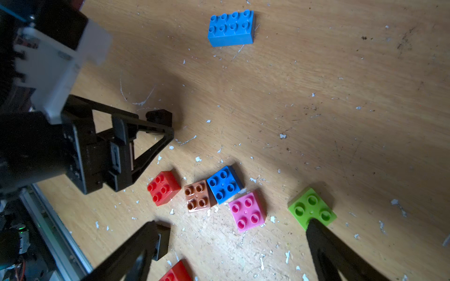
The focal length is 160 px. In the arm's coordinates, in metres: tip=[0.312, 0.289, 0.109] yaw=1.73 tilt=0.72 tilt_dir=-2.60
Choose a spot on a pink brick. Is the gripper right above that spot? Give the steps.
Pink brick: pixel (247, 210)
Going straight down, the gripper lands at: (251, 204)
Error right in the picture ≈ -0.005 m
Error up in the picture ≈ -0.007 m
Picture right, in the arm's axes = (cos(yaw), sin(yaw)) = (cos(1.73), sin(1.73)) = (-0.159, 0.987)
Picture up, in the arm's axes = (-sin(yaw), cos(yaw)) = (-0.987, -0.159)
Move = error right × picture right + error up × picture up = -0.005 × (-0.159, 0.987) + (-0.007) × (-0.987, -0.159) = (0.008, -0.004) m
New position = tip + move = (0.312, 0.289) + (0.008, -0.004) = (0.320, 0.285) m
Distance to move = √(0.008² + (-0.004)²) = 0.009 m
Lined up (within 0.02 m)? 0.009 < 0.02, so yes
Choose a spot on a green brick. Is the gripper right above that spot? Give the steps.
Green brick: pixel (310, 208)
Going straight down, the gripper lands at: (251, 204)
Error right in the picture ≈ 0.057 m
Error up in the picture ≈ 0.000 m
Picture right, in the arm's axes = (cos(yaw), sin(yaw)) = (cos(1.73), sin(1.73)) = (-0.159, 0.987)
Picture up, in the arm's axes = (-sin(yaw), cos(yaw)) = (-0.987, -0.159)
Move = error right × picture right + error up × picture up = 0.057 × (-0.159, 0.987) + 0.000 × (-0.987, -0.159) = (-0.009, 0.056) m
New position = tip + move = (0.312, 0.289) + (-0.009, 0.056) = (0.303, 0.345) m
Distance to move = √((-0.009)² + 0.056²) = 0.057 m
Lined up (within 0.02 m)? 0.057 ≥ 0.02, so no
